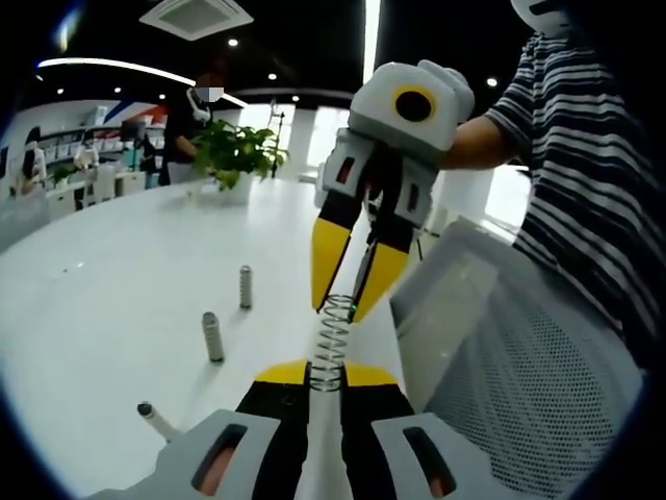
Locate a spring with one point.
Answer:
(334,339)

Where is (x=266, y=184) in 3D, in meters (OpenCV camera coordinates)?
(-0.422, -0.502, 1.406)

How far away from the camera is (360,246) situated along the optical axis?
56.8cm

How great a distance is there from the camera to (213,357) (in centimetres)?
17.5

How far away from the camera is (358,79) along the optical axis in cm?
317.3

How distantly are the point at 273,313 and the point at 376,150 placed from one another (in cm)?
22.1

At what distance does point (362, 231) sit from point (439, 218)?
4.249 meters

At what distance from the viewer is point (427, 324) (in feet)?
0.951

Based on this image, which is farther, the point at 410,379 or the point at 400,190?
the point at 410,379

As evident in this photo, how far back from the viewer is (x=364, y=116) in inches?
5.16

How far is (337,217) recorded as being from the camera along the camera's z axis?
0.126 metres

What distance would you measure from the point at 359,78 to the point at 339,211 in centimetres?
455.2

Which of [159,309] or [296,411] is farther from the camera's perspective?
[159,309]

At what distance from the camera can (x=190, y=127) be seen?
0.956m

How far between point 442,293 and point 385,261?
0.220 metres

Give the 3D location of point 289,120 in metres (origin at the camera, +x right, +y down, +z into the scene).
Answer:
(-0.915, -3.233, 4.387)

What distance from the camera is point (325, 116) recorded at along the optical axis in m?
4.364

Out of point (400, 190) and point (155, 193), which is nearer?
point (400, 190)
